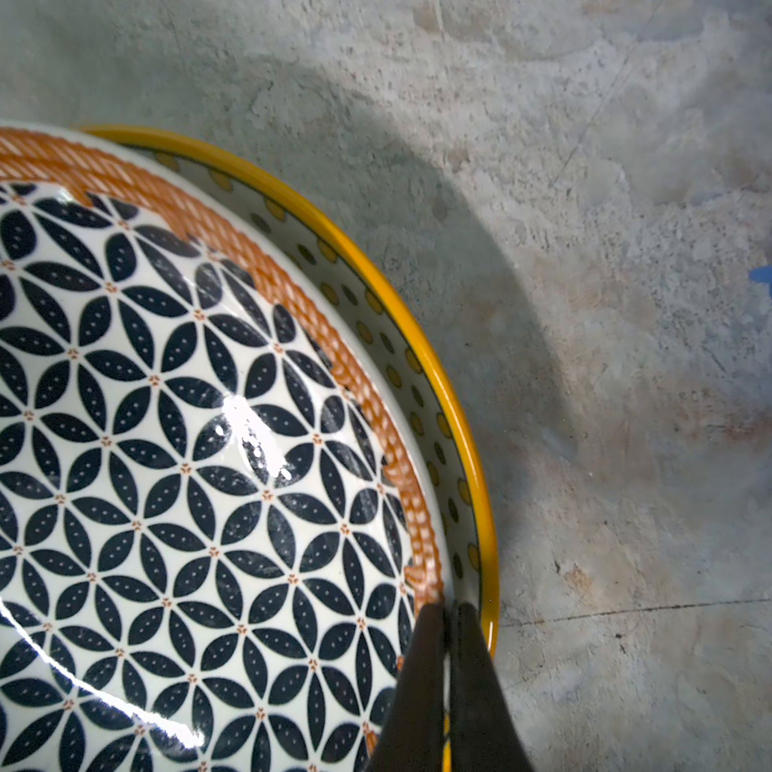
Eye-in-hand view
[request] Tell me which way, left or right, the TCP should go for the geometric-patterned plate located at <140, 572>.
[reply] Left!
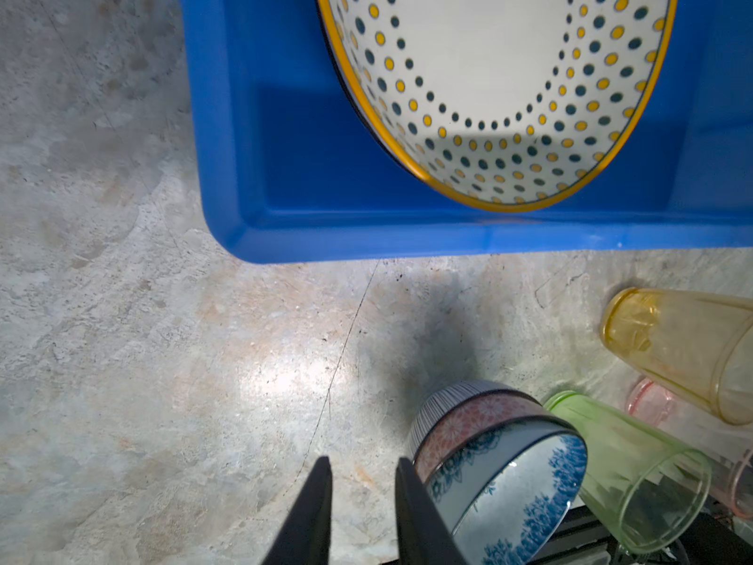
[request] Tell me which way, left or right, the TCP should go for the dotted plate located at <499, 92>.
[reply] Right!
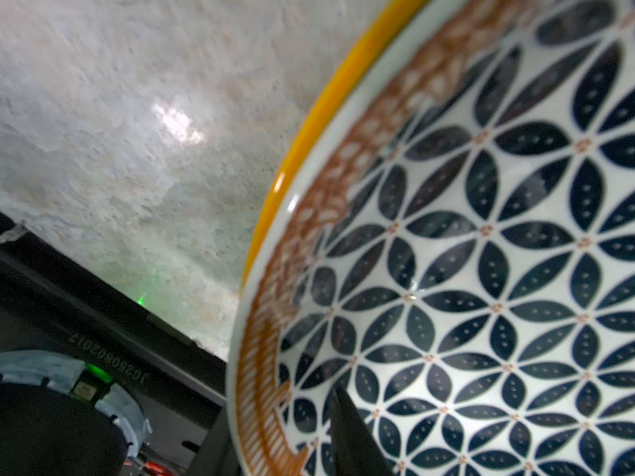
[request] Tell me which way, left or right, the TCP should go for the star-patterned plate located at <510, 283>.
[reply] Right!
